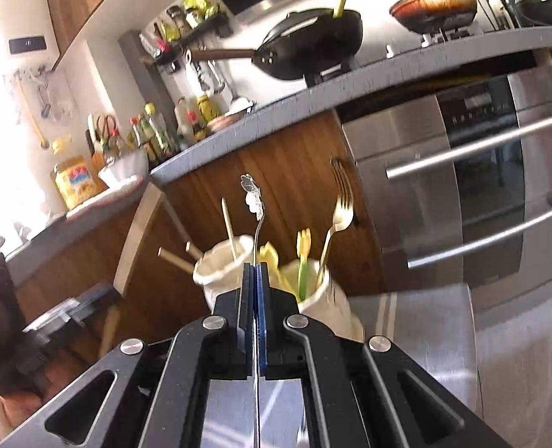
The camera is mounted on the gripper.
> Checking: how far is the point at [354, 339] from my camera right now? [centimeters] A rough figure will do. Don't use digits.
twenty-six centimetres
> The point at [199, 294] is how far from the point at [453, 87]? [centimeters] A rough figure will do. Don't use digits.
seventy-eight centimetres
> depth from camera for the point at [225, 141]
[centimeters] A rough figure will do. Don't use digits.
forty-nine centimetres
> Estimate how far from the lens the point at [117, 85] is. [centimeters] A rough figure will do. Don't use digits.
eighty-six centimetres
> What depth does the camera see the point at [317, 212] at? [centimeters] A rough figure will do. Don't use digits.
fifty-four centimetres
